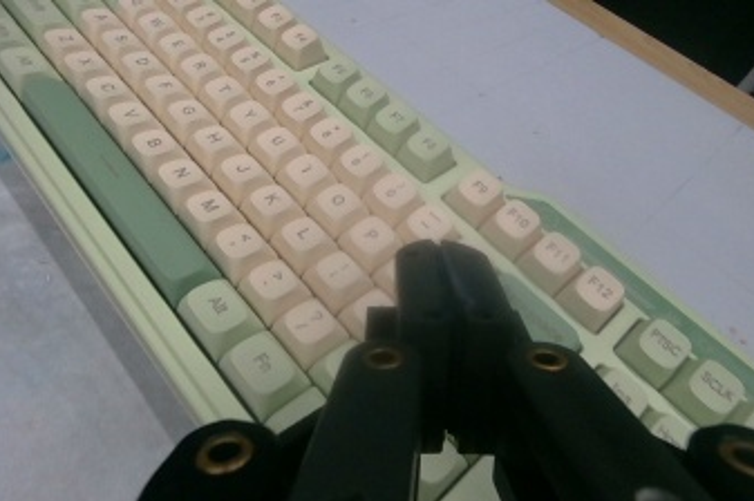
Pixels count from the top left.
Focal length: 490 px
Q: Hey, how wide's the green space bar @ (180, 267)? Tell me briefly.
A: 1.7 centimetres, roughly.
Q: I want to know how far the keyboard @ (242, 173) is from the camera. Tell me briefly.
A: 17.8 centimetres, roughly.
